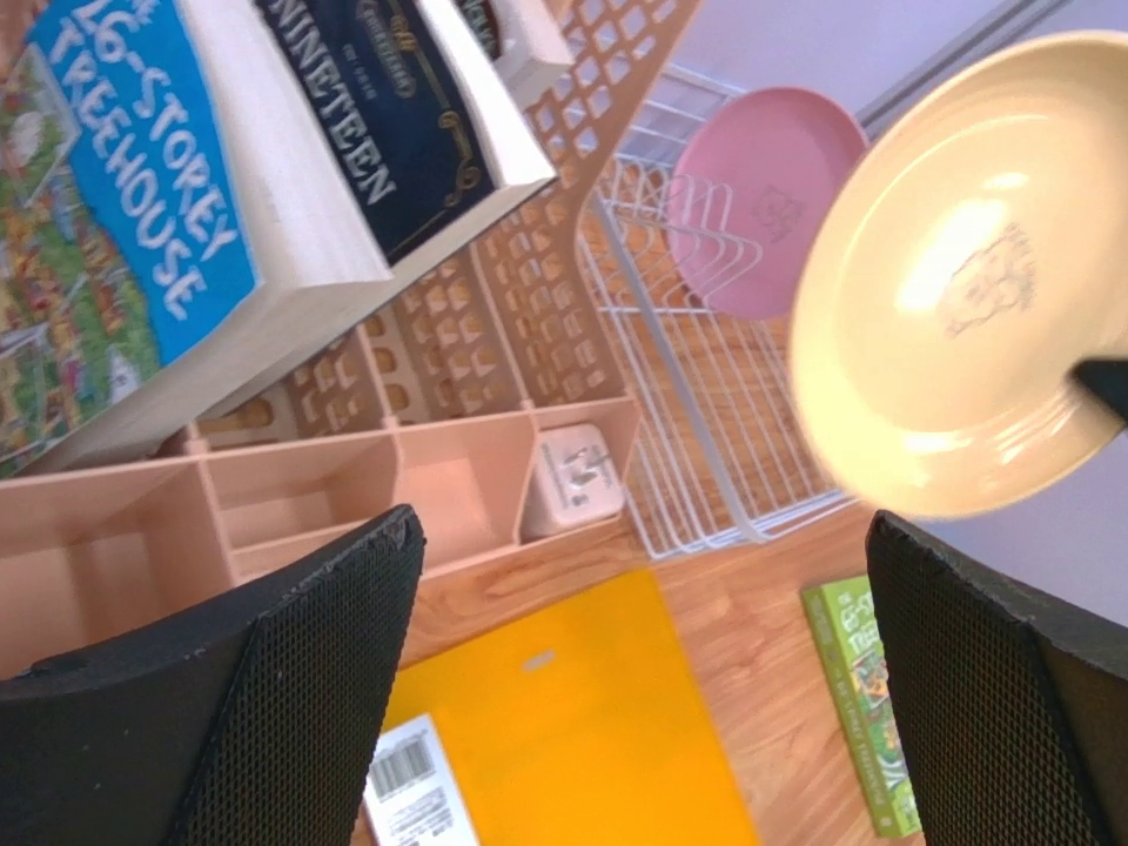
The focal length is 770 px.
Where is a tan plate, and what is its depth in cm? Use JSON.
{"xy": [1018, 256], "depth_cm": 32.2}
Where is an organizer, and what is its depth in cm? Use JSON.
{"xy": [41, 562], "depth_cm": 30.4}
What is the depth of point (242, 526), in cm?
35.3
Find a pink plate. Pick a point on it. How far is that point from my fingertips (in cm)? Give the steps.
Where the fingertips would meet: pixel (641, 527), depth: about 14.9 cm
Pink plate: pixel (778, 148), depth: about 66.2 cm
Forward = object depth - fingertip depth = 66.2 - 14.9 = 51.3 cm
Right of the fingertips: about 11.7 cm
Down from the fingertips: about -26.4 cm
Total distance = sqrt(forward^2 + right^2 + down^2) = sqrt(51.3^2 + 11.7^2 + (-26.4)^2) = 58.9 cm
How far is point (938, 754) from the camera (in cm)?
11.1
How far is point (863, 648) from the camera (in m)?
0.629
